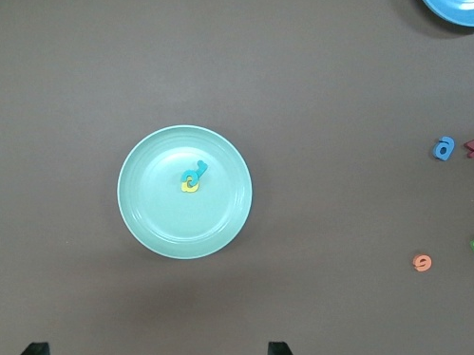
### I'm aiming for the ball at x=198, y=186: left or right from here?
I can't spot any ball.

